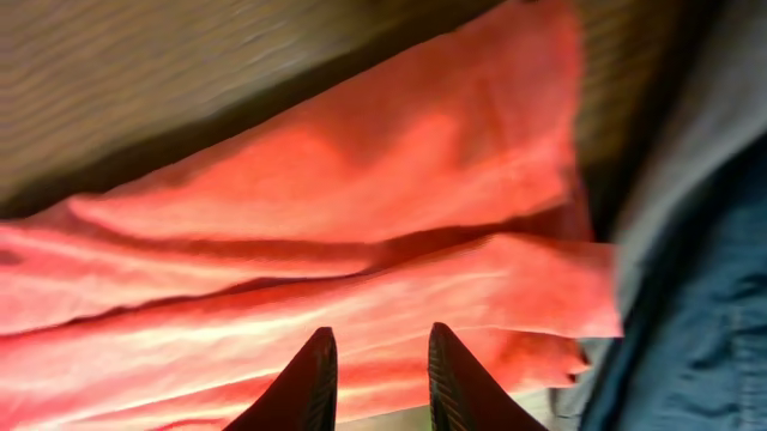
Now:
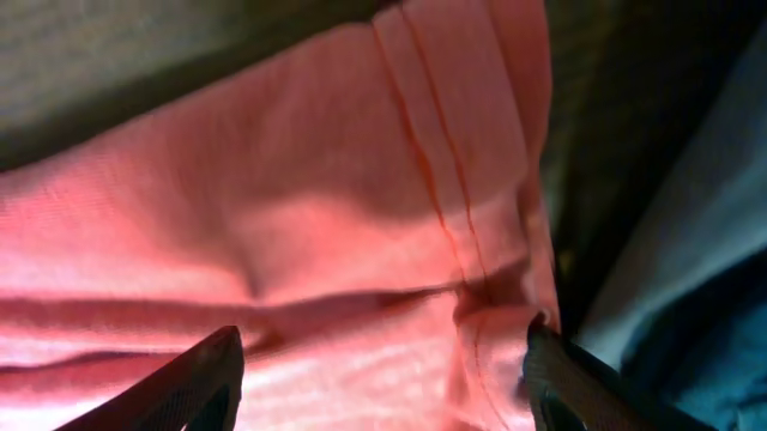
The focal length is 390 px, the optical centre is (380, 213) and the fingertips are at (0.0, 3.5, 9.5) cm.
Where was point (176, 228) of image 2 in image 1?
[322, 177]
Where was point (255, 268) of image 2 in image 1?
[372, 208]
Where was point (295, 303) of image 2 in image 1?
[393, 239]
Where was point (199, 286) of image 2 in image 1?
[325, 227]
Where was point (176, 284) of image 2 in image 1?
[310, 226]
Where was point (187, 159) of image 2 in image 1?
[336, 129]
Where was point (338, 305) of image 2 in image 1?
[425, 241]
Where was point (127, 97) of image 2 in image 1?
[285, 90]
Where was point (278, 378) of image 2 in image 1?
[381, 296]
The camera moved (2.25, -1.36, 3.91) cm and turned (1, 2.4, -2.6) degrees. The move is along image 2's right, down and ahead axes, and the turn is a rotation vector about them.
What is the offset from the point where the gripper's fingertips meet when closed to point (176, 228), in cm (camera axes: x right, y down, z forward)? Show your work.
Match in image 1: (322, 177)
Lens distortion: small
Without the rotation = (322, 177) rotated by (-1, -2.4, 2.6) degrees = (307, 181)
Shift in x = 307 - 176 = 131 px
Pixels from centre = 307 - 380 = -73 px
Depth = (focal length × move right - pixels from centre × move ahead) / shift = (390 × 2.25 - (-73) × 3.91) / 131 = (877.5 - (-285.43)) / 131 = 1162.93 / 131 = 8.9 cm
Right of the camera = (x - centre x) × depth / focal length = (176 - 380) × 8.9 / 390 = -4.7 cm
Down from the camera = (y - centre y) × depth / focal length = (228 - 213) × 8.9 / 390 = 0.3 cm
From the fingertips = (right, down, depth) - fingertips = (-4.7, 0.3, 8.9) - (0.0, 3.5, 9.5) = (-4.7, -3.2, -0.6) cm
Would closing now pinch that exact spot? no
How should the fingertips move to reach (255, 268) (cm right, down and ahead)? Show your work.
Match in image 1: (372, 208)
Lens distortion: small
Without the rotation = (372, 208) rotated by (-1, -2.4, 2.6) degrees = (356, 214)
Shift in x = 356 - 255 = 101 px
Pixels from centre = 356 - 380 = -24 px
Depth = (focal length × move right - pixels from centre × move ahead) / shift = (390 × 2.25 - (-24) × 3.91) / 101 = (877.5 - (-93.84)) / 101 = 971.34 / 101 = 9.6 cm
Right of the camera = (x - centre x) × depth / focal length = (255 - 380) × 9.6 / 390 = -3.1 cm
Down from the camera = (y - centre y) × depth / focal length = (268 - 213) × 9.6 / 390 = 1.4 cm
From the fingertips = (right, down, depth) - fingertips = (-3.1, 1.4, 9.6) - (0.0, 3.5, 9.5) = (-3.1, -2.1, 0.1) cm
Would closing now pinch that exact spot? no
